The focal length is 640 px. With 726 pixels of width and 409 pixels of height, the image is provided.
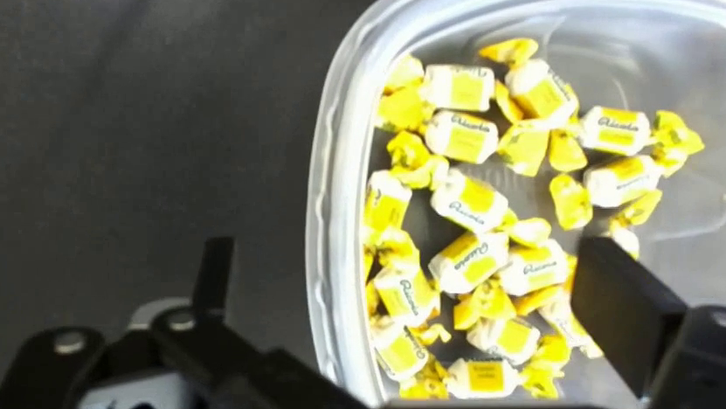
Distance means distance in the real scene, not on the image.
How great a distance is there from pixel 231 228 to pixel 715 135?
16.9 cm

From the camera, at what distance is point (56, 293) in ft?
0.665

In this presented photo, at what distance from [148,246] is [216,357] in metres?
0.119

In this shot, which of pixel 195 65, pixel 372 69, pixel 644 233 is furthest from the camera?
pixel 644 233

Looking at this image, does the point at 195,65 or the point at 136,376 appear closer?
the point at 136,376

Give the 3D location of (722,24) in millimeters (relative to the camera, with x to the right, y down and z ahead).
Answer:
(109, -55, 211)

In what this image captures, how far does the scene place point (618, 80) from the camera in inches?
9.25

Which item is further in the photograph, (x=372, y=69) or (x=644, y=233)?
(x=644, y=233)

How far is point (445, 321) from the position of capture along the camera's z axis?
231 mm

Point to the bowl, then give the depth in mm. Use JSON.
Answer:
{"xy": [335, 222], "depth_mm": 176}

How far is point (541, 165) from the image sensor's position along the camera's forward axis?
0.232m

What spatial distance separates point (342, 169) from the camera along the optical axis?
17.6cm

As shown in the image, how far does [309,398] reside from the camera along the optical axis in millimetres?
88

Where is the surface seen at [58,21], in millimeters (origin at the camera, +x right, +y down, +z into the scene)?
(-95, -58, 192)

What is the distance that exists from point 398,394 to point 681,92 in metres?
0.141

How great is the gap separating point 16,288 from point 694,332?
7.41 inches

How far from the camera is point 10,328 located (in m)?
0.200

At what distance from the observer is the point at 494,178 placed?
0.231 metres
